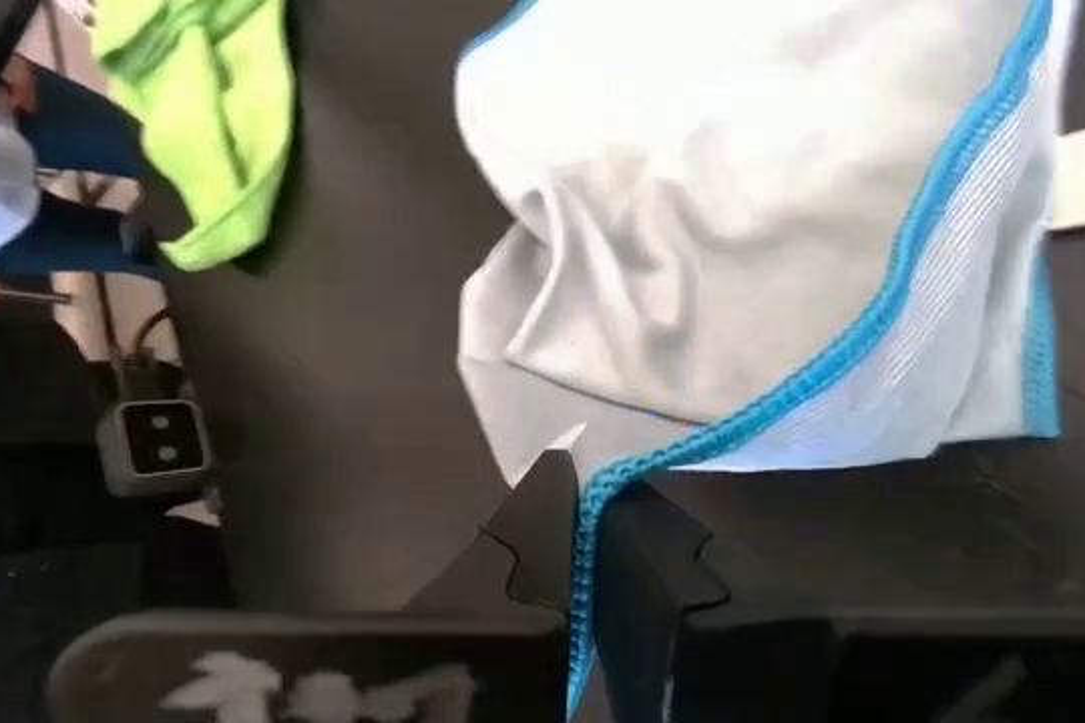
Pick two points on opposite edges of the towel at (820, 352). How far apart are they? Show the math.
True size ≈ 17.5 cm
Opposite edges: (459, 352), (1053, 352)
Size in the image = 1053 − 459 = 594 px
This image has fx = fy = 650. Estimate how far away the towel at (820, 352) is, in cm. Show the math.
Distance from the camera = focal length × true size ÷ size in the image = 650 × 17.5 ÷ 594 = 19.1 cm
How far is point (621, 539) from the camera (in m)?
0.074
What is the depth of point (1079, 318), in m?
0.168
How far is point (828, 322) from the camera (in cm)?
19.0
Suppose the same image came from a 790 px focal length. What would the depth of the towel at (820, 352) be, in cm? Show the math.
Distance from the camera = focal length × true size ÷ size in the image = 790 × 17.5 ÷ 594 = 23.3 cm
